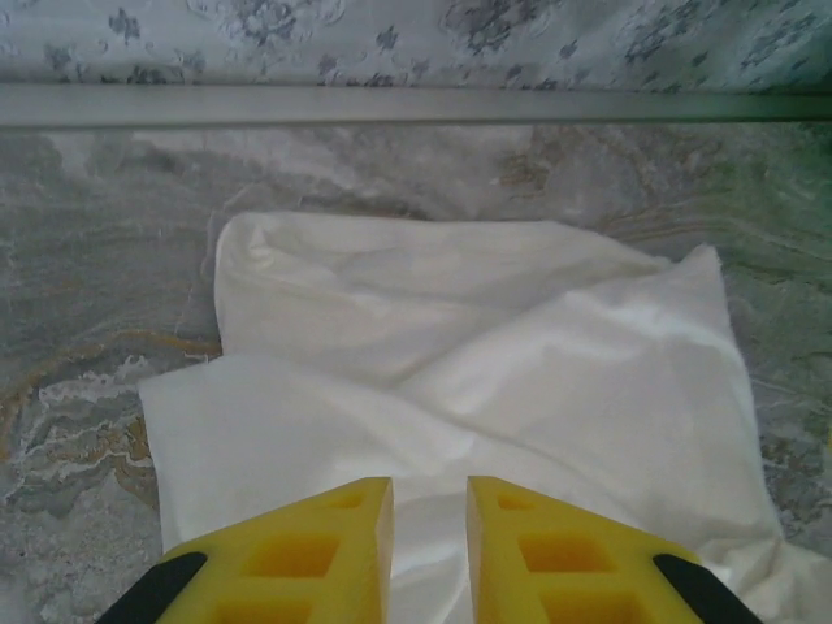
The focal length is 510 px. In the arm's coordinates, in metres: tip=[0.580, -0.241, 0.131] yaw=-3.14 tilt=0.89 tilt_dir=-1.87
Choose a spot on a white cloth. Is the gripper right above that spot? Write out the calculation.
White cloth: pixel (544, 356)
Spot straight below the gripper: (328, 514)
Error right in the image ≈ 0.085 m
Error up in the image ≈ 0.064 m
Image right, in the arm's axes = (cos(yaw), sin(yaw)) = (cos(-3.14), sin(-3.14)) = (-1.000, -0.002)
Image up, in the arm's axes = (-sin(yaw), cos(yaw)) = (0.002, -1.000)
Move = error right × image right + error up × image up = 0.085 × (-1.000, -0.002) + 0.064 × (0.002, -1.000) = (-0.085, -0.064) m
Target = tip + move = (0.580, -0.241) + (-0.085, -0.064) = (0.495, -0.305) m
Length of the move = √((-0.085)² + (-0.064)²) = 0.106 m
Lined up (within 0.02 m)? 0.106 ≥ 0.02, so no
